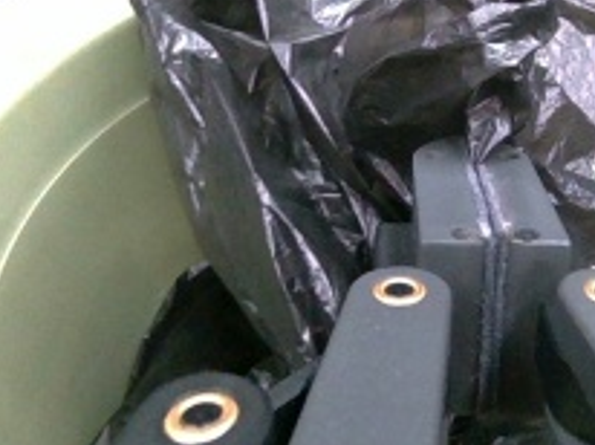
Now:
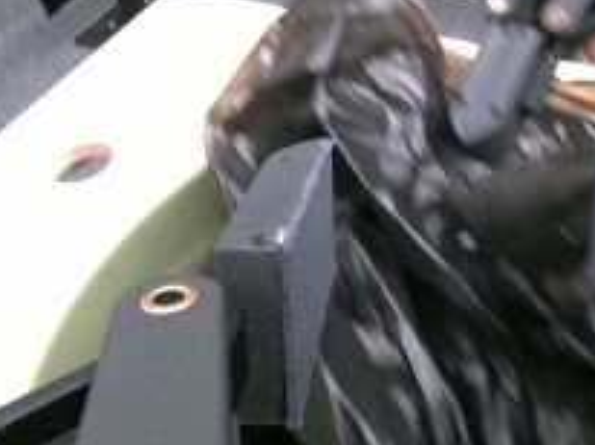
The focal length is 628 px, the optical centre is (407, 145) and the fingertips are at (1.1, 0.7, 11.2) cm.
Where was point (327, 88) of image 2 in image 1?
out of view
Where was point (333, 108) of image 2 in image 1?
out of view
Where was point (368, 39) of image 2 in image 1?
out of view
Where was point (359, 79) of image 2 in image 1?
out of view
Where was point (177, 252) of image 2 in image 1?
[88, 123]
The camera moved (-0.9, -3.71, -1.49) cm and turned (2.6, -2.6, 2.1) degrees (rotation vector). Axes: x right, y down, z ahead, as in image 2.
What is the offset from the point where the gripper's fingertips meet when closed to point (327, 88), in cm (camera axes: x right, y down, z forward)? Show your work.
Same point in image 1: out of view, so can't triangulate
Estimated depth ≈ 18.3 cm
Right of the camera = (x − centre x) × depth / focal length = (327 − 407) × 18.3 / 628 = -2.3 cm
Down from the camera = (y − centre y) × depth / focal length = (88 − 145) × 18.3 / 628 = -1.7 cm
Offset = (right, down, depth) − fingertips = (-2.3, -1.7, 18.3) − (1.1, 0.7, 11.2) = (-3.4, -2.4, 7.1) cm
Would closing now pinch that exact spot? no
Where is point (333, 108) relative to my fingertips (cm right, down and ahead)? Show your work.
Same point in image 1: out of view, so can't triangulate
Estimated depth ≈ 18.1 cm
Right of the camera = (x − centre x) × depth / focal length = (333 − 407) × 18.1 / 628 = -2.1 cm
Down from the camera = (y − centre y) × depth / focal length = (108 − 145) × 18.1 / 628 = -1.1 cm
Offset = (right, down, depth) − fingertips = (-2.1, -1.1, 18.1) − (1.1, 0.7, 11.2) = (-3.2, -1.8, 6.9) cm
Would closing now pinch that exact spot? no
